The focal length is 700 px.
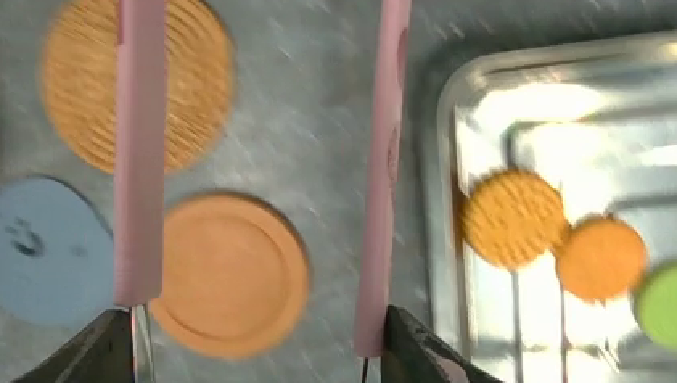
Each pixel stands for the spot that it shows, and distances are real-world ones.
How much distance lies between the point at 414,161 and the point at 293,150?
0.060 m

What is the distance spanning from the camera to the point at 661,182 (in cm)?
35.4

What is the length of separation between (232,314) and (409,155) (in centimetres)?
12.3

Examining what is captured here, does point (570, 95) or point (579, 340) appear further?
point (579, 340)

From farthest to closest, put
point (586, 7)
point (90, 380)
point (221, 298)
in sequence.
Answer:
point (221, 298) > point (586, 7) > point (90, 380)

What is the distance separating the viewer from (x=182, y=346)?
1.222 ft

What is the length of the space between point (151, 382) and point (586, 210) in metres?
0.246

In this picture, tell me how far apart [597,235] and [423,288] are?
87 mm

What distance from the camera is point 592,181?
0.354 m

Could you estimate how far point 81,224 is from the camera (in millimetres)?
358

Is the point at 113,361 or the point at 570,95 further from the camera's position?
the point at 570,95

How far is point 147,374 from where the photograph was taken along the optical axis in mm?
375

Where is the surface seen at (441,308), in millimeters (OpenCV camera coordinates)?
(51, 60, 359)

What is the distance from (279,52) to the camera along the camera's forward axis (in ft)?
1.123

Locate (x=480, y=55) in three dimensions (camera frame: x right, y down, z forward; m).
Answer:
(0.065, -0.064, 0.342)

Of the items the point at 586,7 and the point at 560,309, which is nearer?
the point at 586,7

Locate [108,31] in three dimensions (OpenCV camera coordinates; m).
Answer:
(-0.113, -0.078, 0.334)

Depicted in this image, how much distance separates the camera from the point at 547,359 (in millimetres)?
372

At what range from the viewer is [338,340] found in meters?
0.371

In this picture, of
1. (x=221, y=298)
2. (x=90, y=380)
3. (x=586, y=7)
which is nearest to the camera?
(x=90, y=380)

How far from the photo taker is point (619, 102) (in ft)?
1.137

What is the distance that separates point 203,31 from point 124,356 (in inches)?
9.43

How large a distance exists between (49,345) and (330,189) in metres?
0.181
